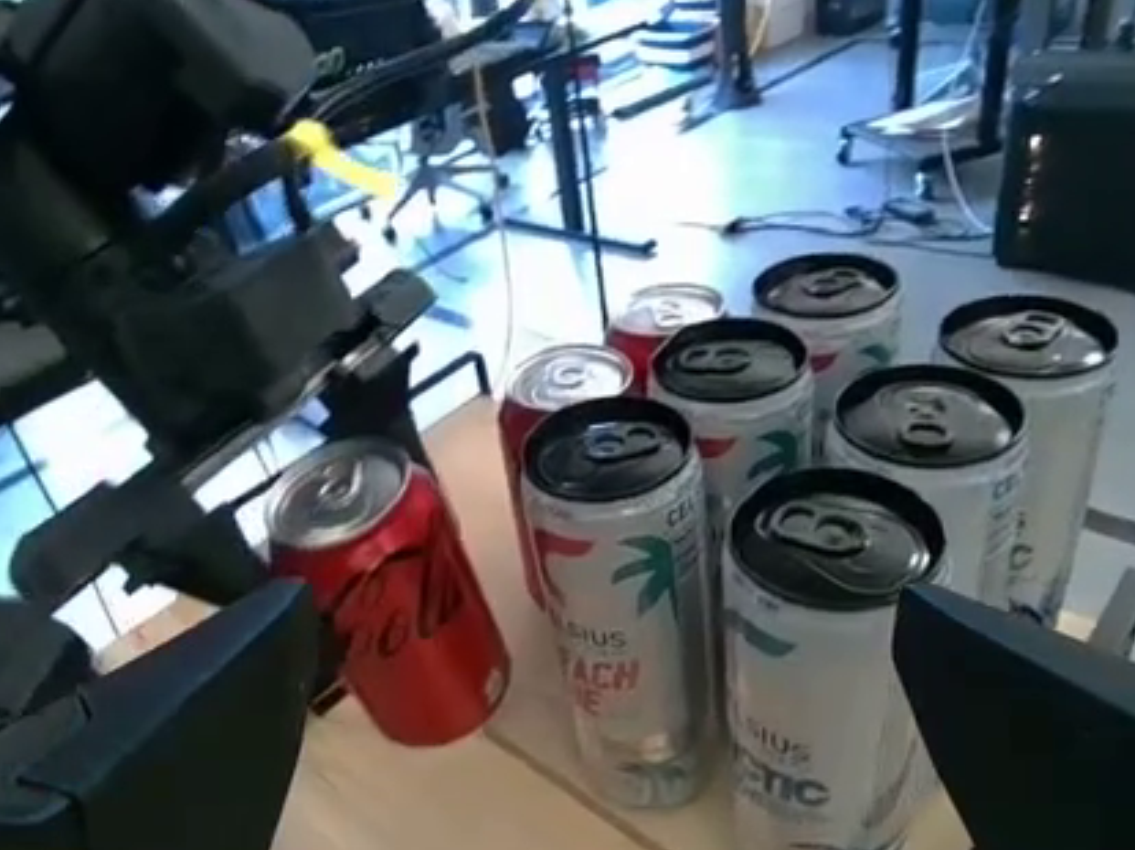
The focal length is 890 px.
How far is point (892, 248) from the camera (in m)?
2.971
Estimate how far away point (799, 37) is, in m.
5.277
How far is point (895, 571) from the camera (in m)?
0.217
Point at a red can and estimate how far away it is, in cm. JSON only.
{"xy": [365, 533], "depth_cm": 30.6}
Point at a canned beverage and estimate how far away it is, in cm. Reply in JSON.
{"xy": [609, 464], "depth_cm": 27.3}
